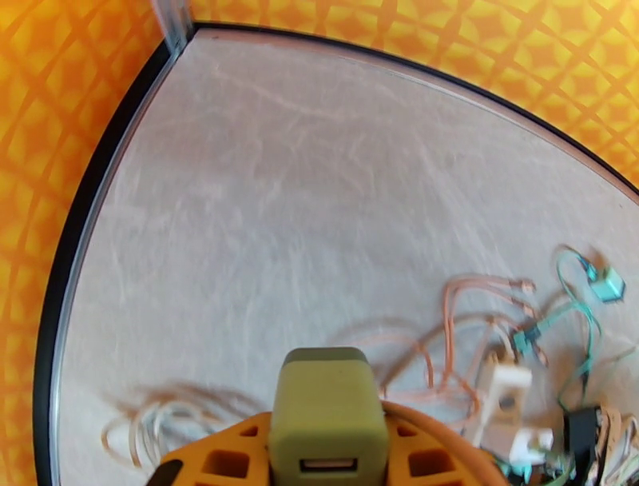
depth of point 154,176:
30.6 centimetres.
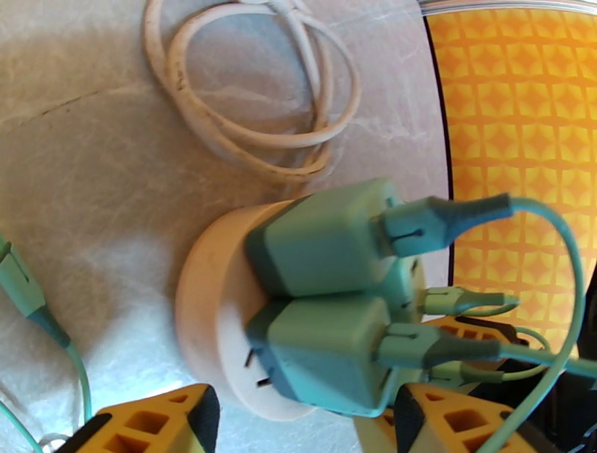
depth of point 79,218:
9.0 centimetres.
